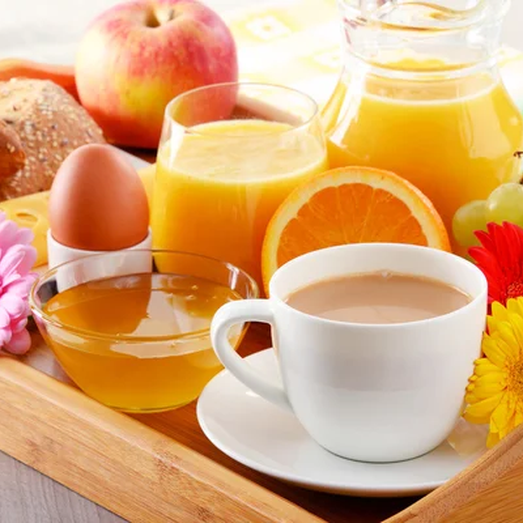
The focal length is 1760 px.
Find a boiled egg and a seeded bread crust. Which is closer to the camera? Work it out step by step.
Boiled egg: pixel (98, 202), depth ~ 79.8 cm
Seeded bread crust: pixel (37, 134), depth ~ 96.2 cm
Comparison: 79.8 < 96.2
Answer: boiled egg
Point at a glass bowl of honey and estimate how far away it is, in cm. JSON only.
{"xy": [137, 323], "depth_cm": 77.2}
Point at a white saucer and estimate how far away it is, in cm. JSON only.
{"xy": [306, 456], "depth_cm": 69.2}
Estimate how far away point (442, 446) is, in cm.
69.9
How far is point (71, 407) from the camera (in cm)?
73.8
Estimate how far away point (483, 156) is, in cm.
82.5
